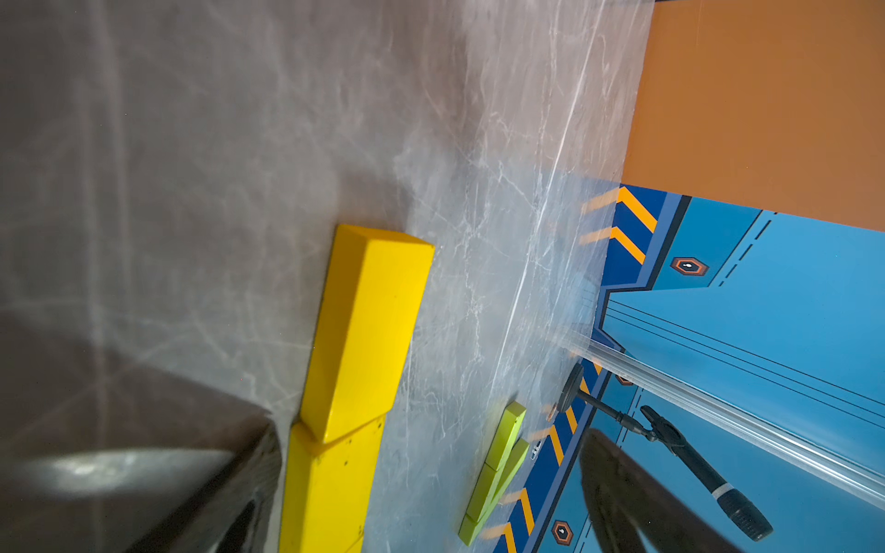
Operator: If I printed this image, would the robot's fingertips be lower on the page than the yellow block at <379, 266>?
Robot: yes
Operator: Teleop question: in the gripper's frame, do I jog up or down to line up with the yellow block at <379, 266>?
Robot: up
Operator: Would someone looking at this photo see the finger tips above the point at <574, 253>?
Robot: no
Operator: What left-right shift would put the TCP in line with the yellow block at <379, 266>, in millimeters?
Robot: left: 15 millimeters
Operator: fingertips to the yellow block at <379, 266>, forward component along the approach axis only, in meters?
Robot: 0.014 meters
